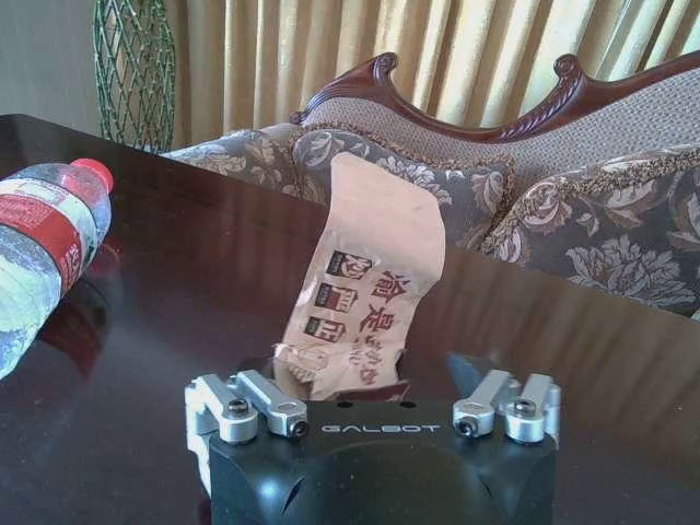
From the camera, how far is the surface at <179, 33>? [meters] Roughly 2.28 metres.
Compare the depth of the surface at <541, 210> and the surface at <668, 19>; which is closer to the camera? The surface at <541, 210>.
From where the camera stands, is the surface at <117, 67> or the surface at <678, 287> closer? The surface at <678, 287>.
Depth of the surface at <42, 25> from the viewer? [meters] Roughly 2.09 metres.
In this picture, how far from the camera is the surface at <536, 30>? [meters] Roughly 1.69 metres.
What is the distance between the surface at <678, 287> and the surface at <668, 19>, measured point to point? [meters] Roughly 1.10 metres.
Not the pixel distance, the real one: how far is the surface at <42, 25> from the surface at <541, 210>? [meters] Roughly 2.45 metres.
